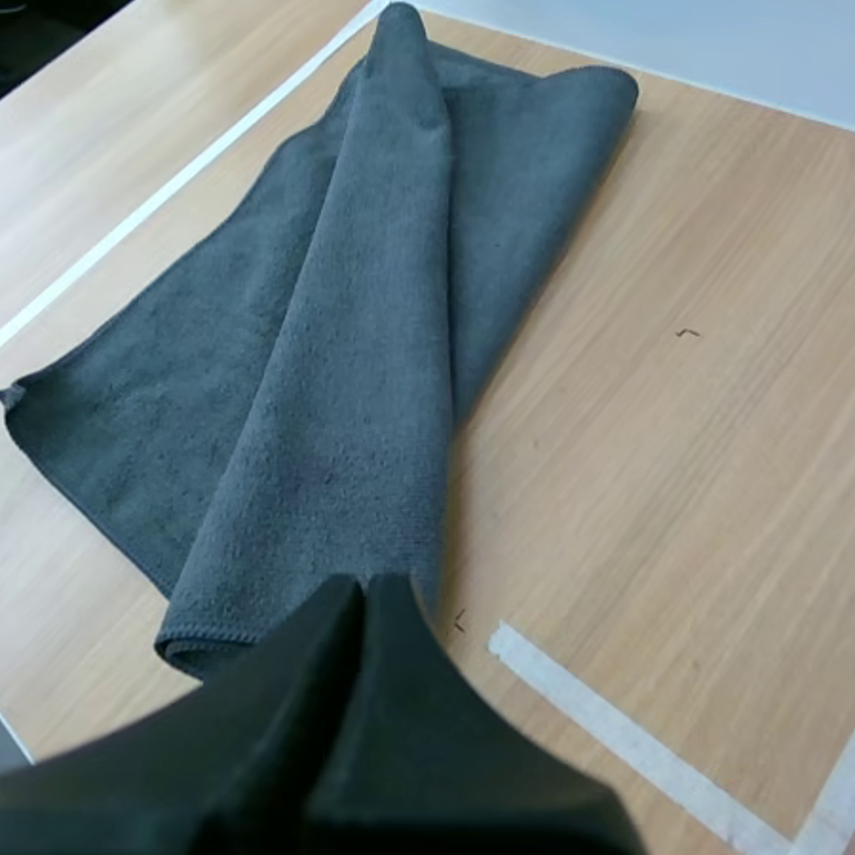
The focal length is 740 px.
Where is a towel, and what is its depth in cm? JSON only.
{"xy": [354, 323], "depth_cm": 33.0}
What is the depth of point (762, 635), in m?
0.251
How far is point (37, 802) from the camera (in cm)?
4.9
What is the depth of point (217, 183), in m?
0.440
